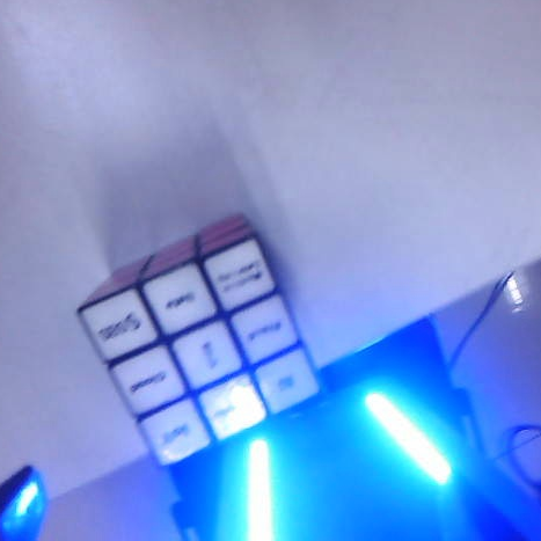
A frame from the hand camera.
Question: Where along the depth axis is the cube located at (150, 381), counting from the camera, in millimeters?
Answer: That's 163 mm.

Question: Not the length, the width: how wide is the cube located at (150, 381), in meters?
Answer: About 0.018 m, judging by the image.

